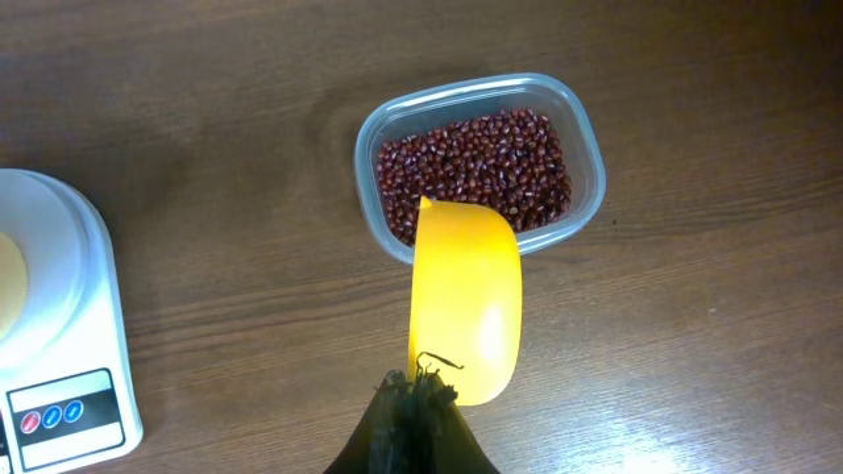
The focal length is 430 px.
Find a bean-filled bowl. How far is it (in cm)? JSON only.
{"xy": [484, 142], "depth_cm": 31.7}
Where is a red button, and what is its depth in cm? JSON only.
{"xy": [30, 421], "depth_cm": 29.0}
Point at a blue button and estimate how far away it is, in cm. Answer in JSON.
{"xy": [74, 408], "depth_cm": 29.2}
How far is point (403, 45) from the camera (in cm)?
37.8
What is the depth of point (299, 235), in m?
0.34
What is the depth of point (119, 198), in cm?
34.0
